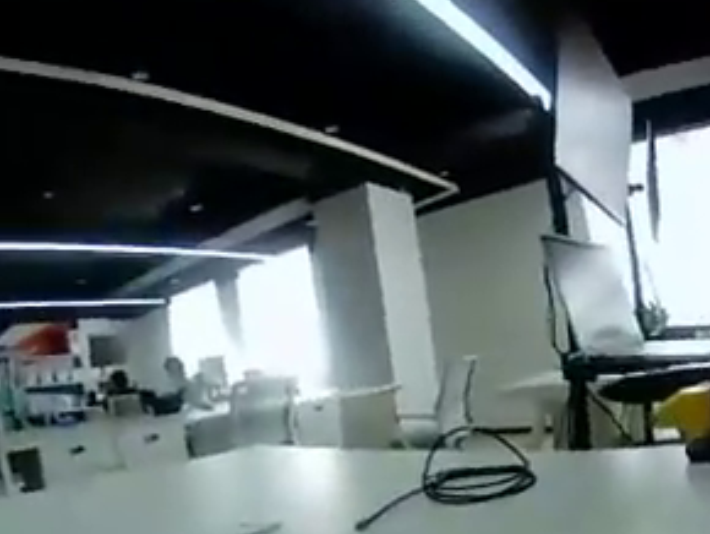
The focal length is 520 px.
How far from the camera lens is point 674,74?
357.2 centimetres

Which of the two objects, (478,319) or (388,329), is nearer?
(388,329)

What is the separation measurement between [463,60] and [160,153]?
251.6 cm

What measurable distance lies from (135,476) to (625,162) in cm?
141.2

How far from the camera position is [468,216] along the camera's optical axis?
579.6 cm

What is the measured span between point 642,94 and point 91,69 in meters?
4.236

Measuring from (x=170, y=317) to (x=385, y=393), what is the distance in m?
3.960

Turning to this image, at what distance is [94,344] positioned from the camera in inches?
208.94

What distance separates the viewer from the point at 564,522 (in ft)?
1.512

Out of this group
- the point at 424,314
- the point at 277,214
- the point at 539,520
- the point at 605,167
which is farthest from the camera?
the point at 277,214

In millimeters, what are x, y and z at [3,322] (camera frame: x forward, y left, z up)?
(5468, 4477, -522)

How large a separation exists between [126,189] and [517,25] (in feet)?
11.834

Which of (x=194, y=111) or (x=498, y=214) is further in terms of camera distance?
(x=498, y=214)

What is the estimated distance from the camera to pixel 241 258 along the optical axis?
6378 mm

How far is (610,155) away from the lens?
1.075m

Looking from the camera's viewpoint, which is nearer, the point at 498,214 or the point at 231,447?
the point at 231,447

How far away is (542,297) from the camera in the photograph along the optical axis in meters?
5.153

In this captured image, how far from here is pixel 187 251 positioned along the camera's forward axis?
6036 millimetres

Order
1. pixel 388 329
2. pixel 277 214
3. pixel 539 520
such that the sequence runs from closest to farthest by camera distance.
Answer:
pixel 539 520 → pixel 388 329 → pixel 277 214

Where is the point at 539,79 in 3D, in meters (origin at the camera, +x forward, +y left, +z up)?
(3.230, -1.249, 1.321)

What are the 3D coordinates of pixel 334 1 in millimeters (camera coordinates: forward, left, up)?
(2816, 114, 1611)

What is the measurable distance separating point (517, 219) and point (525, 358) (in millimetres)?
1506

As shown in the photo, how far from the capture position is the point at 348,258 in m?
5.133
